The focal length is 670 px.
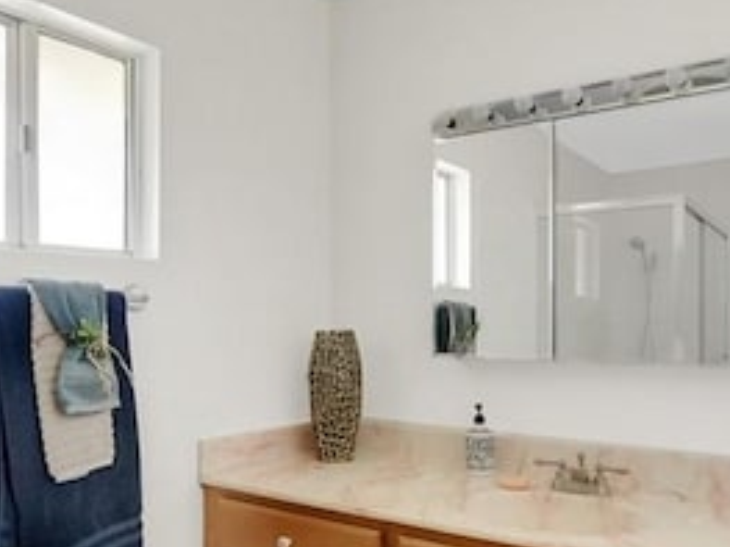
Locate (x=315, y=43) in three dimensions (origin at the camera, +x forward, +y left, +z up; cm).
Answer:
(243, 18, 81)

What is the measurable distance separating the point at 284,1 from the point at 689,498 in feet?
6.42

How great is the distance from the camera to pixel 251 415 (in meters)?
2.07

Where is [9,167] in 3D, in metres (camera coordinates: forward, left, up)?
(1.61, 0.85, 0.24)

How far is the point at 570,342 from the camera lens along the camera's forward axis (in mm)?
1895

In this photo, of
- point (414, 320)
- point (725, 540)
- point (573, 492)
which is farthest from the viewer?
point (414, 320)

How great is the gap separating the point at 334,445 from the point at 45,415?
0.91m

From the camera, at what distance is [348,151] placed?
7.95ft

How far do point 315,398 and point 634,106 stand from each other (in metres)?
1.25

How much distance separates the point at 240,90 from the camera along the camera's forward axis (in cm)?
212

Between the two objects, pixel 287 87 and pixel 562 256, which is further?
pixel 287 87

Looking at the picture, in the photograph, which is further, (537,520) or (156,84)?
(156,84)

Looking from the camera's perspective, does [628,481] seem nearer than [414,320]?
Yes

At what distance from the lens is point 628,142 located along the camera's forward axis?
73.1 inches

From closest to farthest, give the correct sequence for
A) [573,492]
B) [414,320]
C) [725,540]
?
[725,540]
[573,492]
[414,320]

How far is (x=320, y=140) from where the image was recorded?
7.95 feet

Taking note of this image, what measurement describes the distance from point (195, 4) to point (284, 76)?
39 centimetres

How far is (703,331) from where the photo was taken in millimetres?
1704

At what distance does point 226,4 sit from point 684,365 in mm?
1679

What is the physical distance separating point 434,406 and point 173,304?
89 centimetres

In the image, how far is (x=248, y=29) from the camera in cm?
217

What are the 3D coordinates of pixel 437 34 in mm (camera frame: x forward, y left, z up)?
(2245, -235, 768)

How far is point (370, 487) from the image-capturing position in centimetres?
178
